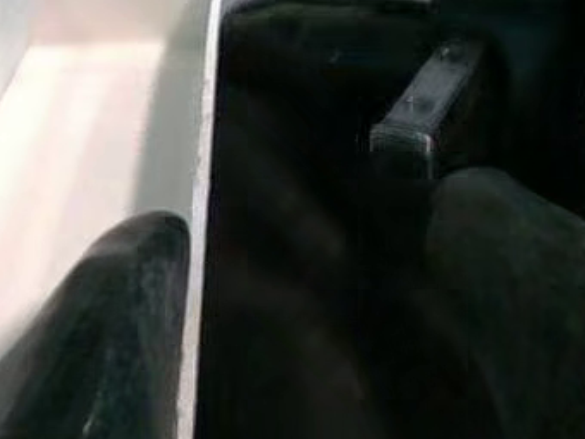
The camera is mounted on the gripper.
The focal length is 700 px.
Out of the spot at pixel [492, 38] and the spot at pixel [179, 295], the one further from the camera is the spot at pixel [492, 38].
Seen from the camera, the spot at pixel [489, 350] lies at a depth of 88 mm.
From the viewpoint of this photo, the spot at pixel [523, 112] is 132 mm away.
